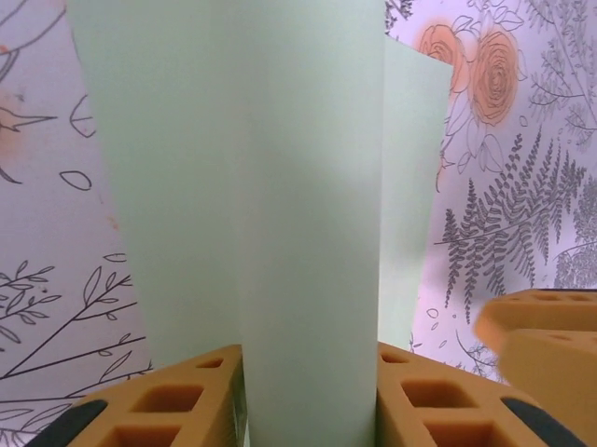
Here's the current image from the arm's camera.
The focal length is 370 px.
<question>Measure the straight-line distance from the point at (143, 231) to the sheet at (243, 185).</question>
<answer>4.3 centimeters.</answer>
<question>How far are the point at (363, 339) and the point at (521, 48) from each other?</question>
<answer>17.3 centimeters.</answer>
<question>Distance of the point at (143, 231) from the lens?</question>
<answer>8.8 centimeters.</answer>
<question>depth from camera for the point at (76, 40)</question>
<answer>7.3 centimeters.</answer>
<question>The point at (76, 40) from the point at (139, 93), distance?</question>
<answer>1.5 centimeters.</answer>
<question>Compute the depth of the point at (183, 18) in camera coordinates.</question>
<answer>8.4 centimeters.</answer>
